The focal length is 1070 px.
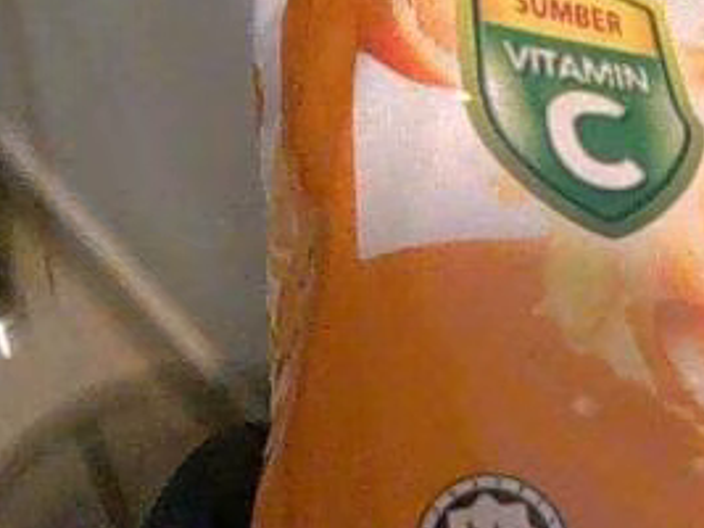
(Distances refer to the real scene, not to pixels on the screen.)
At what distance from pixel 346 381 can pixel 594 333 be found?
0.017m

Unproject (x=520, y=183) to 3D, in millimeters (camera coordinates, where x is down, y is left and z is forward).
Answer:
(-6, -12, 78)

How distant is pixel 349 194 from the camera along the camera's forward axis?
79 millimetres

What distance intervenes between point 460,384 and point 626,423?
0.011m

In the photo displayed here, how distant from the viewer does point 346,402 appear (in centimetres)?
7.2

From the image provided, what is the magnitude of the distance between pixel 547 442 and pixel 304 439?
0.055 feet

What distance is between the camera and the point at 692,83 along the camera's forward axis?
0.088m

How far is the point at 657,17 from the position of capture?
0.090m

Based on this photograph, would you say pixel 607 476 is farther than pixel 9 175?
No

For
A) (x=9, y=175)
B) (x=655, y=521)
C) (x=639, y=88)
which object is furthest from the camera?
(x=9, y=175)

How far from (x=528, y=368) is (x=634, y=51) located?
0.105 ft

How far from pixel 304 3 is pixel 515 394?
40mm

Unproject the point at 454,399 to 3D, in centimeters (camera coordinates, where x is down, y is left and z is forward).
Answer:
(0.9, -0.7, 6.8)

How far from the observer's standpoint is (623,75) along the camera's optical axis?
0.086 meters

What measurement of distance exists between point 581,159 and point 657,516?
1.11 inches

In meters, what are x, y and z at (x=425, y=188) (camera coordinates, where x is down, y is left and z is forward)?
(-0.005, -0.005, 0.077)

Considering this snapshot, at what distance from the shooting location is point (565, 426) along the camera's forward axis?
68 millimetres

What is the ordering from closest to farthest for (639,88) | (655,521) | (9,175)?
(655,521)
(639,88)
(9,175)

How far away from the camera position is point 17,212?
2.914 feet

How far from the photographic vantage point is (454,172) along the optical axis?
0.255ft

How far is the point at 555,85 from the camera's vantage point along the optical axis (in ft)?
0.272
